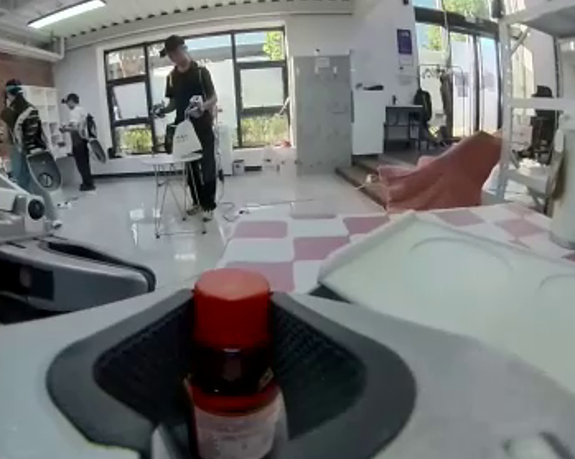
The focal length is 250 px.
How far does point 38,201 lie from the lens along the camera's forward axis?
14.9cm

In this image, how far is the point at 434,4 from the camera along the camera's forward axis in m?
3.56

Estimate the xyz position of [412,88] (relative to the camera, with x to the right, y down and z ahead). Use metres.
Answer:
(2.391, -2.412, 3.944)

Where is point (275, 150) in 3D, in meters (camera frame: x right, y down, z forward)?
(-0.165, -1.284, 3.939)

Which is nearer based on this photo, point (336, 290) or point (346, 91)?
point (336, 290)

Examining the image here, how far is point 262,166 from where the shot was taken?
4110 millimetres

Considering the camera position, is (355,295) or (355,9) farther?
(355,9)

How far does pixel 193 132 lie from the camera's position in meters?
1.98

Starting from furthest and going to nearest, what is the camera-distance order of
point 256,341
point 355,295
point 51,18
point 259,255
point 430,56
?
point 430,56 > point 51,18 > point 259,255 > point 355,295 > point 256,341

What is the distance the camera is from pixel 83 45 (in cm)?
274.6

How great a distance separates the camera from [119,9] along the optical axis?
89.07 inches

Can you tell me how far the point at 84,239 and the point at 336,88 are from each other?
3887mm

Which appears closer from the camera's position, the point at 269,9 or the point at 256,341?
the point at 256,341

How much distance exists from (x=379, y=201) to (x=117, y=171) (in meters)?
4.46

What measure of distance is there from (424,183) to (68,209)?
380.2cm

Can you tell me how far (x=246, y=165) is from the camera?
4.11 meters

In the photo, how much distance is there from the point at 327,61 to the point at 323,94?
518mm

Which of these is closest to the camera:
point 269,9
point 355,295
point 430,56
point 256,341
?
point 256,341

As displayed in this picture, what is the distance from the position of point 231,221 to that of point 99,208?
1.81 meters

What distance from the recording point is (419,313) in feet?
0.47

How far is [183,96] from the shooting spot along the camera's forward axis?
187.2cm

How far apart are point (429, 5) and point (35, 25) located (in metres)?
6.88

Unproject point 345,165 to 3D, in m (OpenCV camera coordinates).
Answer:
(0.956, -1.008, 3.975)
